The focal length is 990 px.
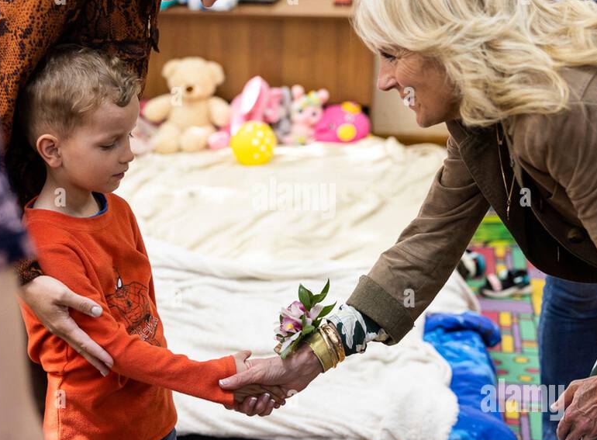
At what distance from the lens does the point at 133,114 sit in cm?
134

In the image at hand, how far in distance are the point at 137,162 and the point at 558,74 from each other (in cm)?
287

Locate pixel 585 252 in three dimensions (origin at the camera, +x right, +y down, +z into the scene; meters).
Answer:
(0.40, 0.05, 1.40)

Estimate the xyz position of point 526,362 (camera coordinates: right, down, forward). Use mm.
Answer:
(642, 401, 2785)

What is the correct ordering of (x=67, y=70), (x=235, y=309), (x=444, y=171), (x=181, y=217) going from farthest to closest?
(x=181, y=217), (x=235, y=309), (x=444, y=171), (x=67, y=70)

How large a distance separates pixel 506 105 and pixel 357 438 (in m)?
1.12

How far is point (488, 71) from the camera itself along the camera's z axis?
1.22m

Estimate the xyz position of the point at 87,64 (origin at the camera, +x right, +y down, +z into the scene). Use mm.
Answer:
(-274, -202, 1286)

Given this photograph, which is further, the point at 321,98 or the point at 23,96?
the point at 321,98

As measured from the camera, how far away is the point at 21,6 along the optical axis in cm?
123

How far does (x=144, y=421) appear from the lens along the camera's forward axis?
1.42 metres

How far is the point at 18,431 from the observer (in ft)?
2.27

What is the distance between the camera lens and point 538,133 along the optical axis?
1.21 metres

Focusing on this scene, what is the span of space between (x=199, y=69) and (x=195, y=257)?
164cm

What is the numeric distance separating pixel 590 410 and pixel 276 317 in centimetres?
128

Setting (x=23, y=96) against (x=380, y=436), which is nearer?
(x=23, y=96)

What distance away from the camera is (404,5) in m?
1.25

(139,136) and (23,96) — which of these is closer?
(23,96)

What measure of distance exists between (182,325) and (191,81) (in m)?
1.95

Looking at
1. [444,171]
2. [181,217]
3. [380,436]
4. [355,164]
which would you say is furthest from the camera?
[355,164]

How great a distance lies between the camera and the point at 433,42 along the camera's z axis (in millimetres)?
1229

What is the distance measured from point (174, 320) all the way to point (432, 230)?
1150mm

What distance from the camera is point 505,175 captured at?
4.56 ft
